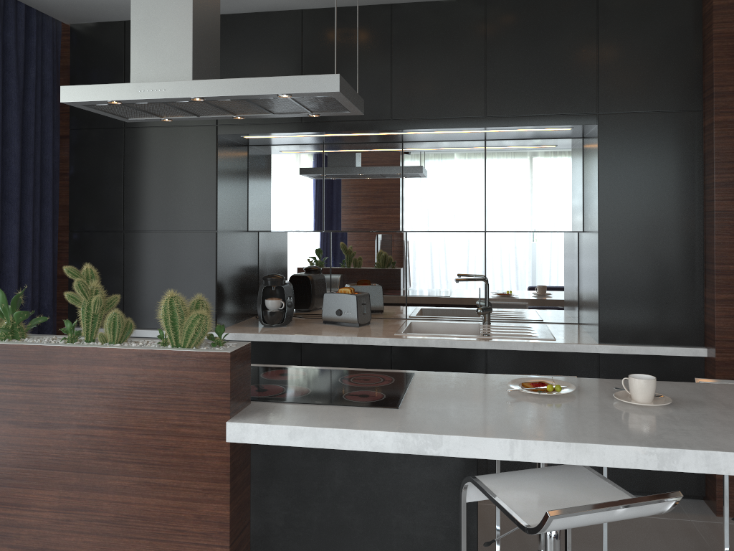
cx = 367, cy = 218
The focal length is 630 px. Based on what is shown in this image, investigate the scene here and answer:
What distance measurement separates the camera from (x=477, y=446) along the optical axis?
177 cm

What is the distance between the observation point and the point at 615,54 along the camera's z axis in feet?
10.5

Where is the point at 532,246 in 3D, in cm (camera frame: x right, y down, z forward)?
(102, 17, 391)

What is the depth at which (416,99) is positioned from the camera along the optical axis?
3374mm

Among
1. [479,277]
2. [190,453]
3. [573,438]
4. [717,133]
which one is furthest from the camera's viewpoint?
[479,277]

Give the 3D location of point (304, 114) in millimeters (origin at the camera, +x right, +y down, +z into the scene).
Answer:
(-253, -420, 2549)

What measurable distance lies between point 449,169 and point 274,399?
6.76 ft

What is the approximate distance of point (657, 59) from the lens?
3.16m

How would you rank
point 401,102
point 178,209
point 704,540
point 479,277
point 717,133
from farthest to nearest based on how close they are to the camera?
1. point 479,277
2. point 178,209
3. point 401,102
4. point 717,133
5. point 704,540

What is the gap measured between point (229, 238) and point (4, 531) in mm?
1935

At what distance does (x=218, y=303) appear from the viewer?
3.59 m

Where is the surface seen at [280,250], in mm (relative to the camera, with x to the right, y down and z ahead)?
(-573, 211, 4202)

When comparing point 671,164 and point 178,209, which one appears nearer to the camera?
point 671,164

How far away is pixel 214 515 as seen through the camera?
1.94 m

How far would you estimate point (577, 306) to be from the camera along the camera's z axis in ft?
12.7

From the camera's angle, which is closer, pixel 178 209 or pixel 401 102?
pixel 401 102

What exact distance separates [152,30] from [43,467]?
5.09ft

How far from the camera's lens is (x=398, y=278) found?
406 cm

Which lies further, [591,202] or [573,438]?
[591,202]

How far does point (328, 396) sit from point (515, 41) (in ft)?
6.85

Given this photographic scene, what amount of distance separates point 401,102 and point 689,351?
190cm

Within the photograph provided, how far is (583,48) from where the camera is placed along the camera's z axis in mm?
3225

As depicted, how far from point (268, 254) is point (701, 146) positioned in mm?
2619
